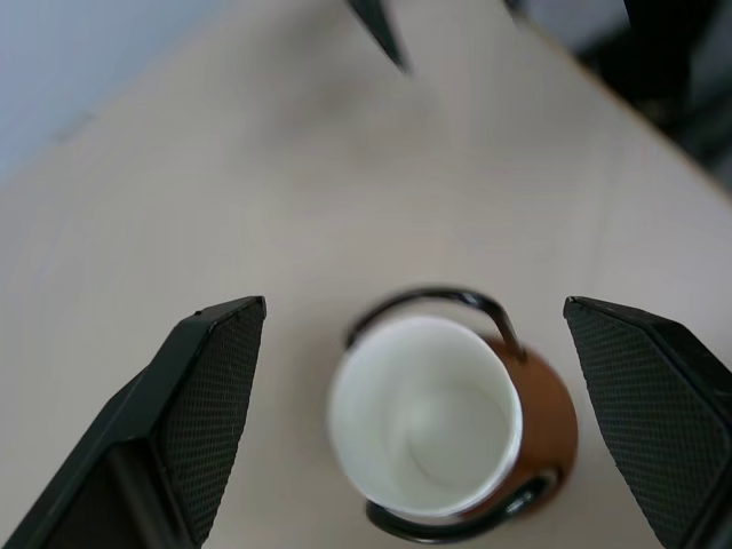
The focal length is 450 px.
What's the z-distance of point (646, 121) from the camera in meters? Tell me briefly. It's 0.294 meters away.
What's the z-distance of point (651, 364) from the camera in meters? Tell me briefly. It's 0.073 meters away.
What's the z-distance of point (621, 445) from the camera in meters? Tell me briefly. It's 0.084 meters away.
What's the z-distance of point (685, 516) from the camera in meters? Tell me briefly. It's 0.067 meters away.
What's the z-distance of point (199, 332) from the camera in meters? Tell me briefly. It's 0.074 meters away.
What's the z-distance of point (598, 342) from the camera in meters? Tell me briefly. It's 0.088 meters away.
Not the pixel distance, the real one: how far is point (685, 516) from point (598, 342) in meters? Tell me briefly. About 0.032 meters.
